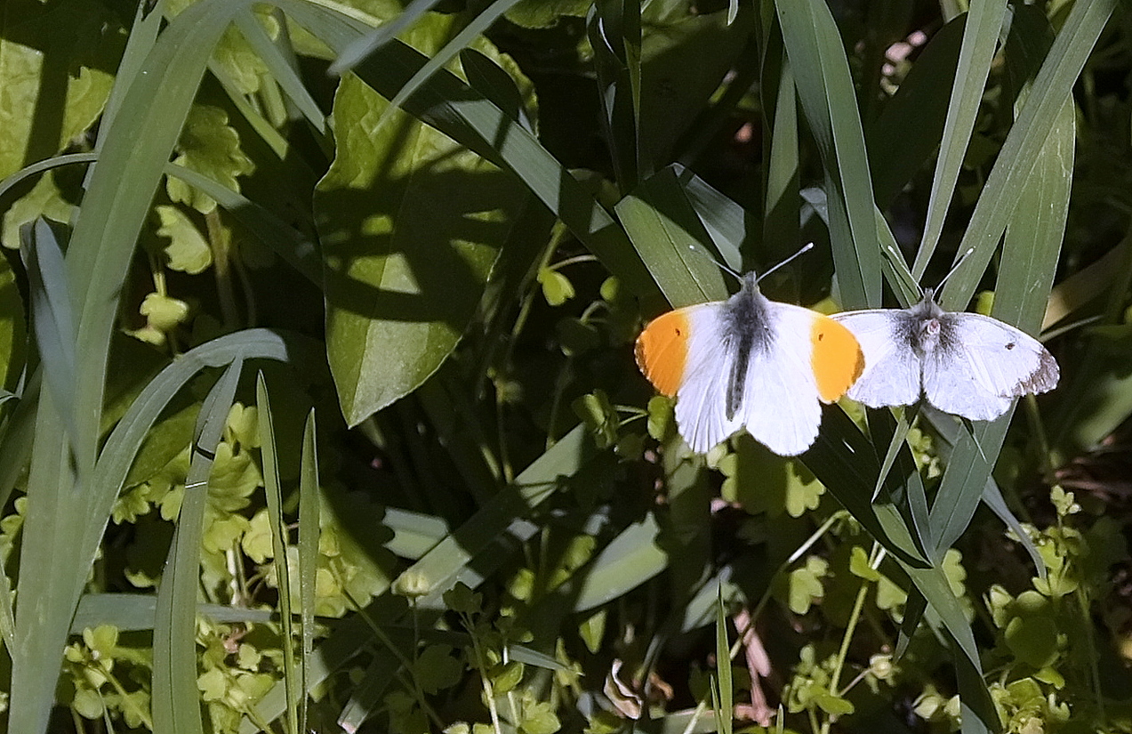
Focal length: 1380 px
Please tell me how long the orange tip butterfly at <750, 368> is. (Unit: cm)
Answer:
4.0
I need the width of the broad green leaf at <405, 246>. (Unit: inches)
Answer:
1.4
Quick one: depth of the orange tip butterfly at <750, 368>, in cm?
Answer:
25.2
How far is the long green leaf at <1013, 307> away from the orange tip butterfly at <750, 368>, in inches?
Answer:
1.9
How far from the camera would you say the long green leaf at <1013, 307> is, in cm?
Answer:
25.0
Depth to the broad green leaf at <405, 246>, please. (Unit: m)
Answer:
0.280
